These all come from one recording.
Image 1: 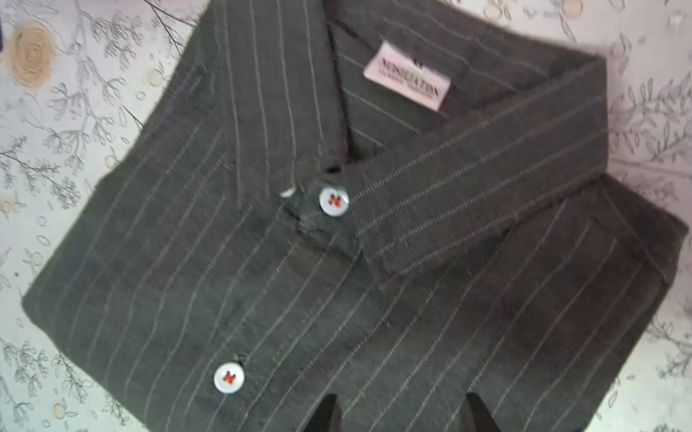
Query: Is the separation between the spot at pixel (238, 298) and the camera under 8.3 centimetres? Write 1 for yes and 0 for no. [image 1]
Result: 0
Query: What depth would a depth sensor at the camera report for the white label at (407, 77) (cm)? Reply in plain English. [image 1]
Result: Depth: 15.2 centimetres.
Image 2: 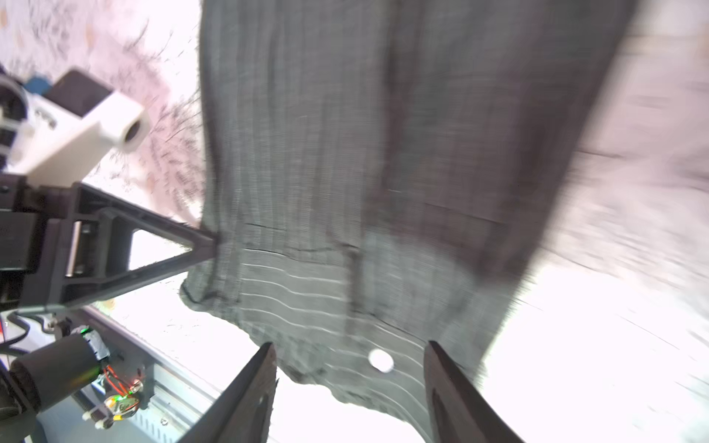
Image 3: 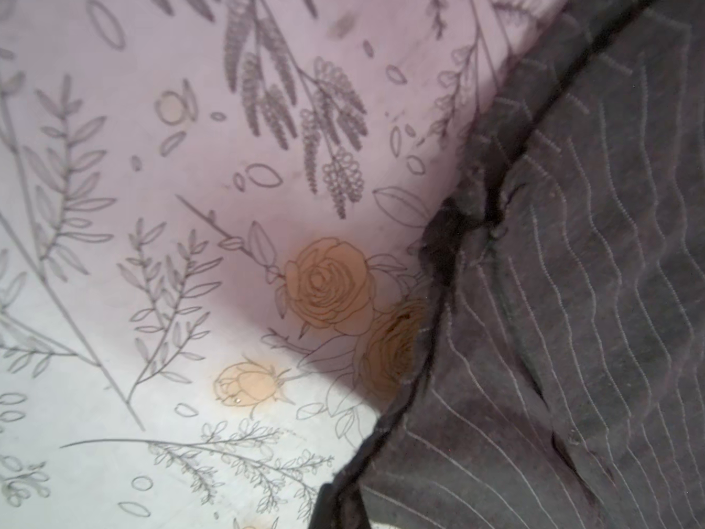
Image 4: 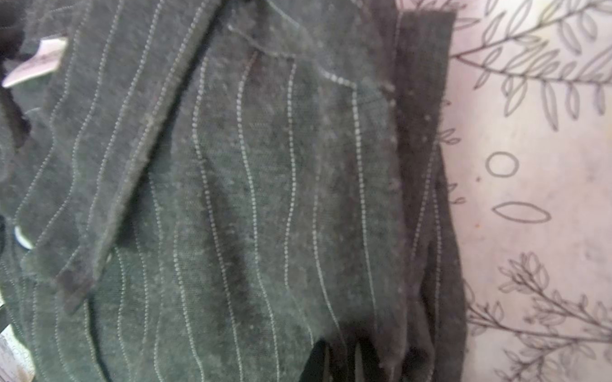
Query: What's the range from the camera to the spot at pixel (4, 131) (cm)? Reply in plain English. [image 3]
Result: It's about 7.1 centimetres away.
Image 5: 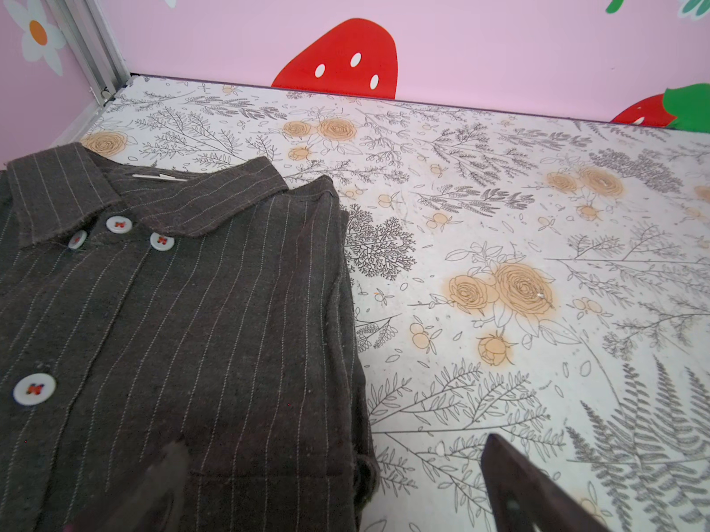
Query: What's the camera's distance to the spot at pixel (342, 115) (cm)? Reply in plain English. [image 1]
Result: Depth: 15.1 centimetres.
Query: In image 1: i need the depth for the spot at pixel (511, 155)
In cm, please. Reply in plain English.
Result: I'd say 13.3 centimetres.
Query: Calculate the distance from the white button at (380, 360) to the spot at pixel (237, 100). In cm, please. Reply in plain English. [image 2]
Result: Around 19.3 centimetres, point to point.
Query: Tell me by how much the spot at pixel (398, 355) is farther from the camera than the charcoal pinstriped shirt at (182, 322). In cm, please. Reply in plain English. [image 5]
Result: Roughly 4.1 centimetres.
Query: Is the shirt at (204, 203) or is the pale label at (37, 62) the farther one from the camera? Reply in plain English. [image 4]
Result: The pale label is further.
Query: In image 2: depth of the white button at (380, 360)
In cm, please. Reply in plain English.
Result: Depth: 17.1 centimetres.
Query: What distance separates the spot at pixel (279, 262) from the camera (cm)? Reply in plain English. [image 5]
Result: 16.9 centimetres.
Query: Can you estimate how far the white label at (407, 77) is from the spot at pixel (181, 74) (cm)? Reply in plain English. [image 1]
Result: About 11.5 centimetres.
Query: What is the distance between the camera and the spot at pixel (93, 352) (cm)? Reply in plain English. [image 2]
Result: Maybe 29.8 centimetres.
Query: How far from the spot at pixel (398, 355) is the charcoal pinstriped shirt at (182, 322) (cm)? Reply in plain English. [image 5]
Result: It comes to 11.6 centimetres.
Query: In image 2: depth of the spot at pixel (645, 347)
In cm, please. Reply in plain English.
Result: The camera is 12.7 centimetres from the spot at pixel (645, 347).
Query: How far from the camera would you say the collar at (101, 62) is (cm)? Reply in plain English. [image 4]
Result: I'd say 10.8 centimetres.
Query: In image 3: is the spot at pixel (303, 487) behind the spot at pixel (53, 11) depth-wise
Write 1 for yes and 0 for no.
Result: 1
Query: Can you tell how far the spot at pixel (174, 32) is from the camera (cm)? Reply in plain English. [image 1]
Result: The camera is 22.6 centimetres from the spot at pixel (174, 32).
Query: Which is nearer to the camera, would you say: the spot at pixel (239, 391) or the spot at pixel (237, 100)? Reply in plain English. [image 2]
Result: Should be the spot at pixel (239, 391).
